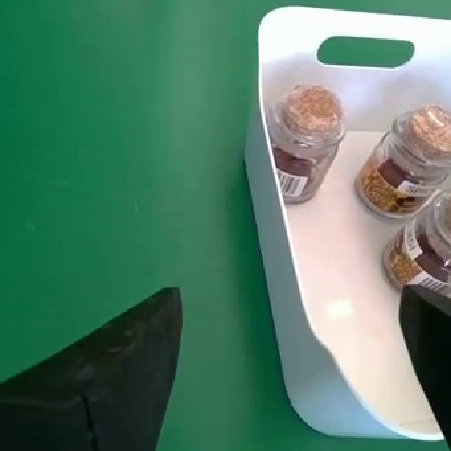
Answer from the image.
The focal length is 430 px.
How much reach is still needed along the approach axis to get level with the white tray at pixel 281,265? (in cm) 7.0 centimetres
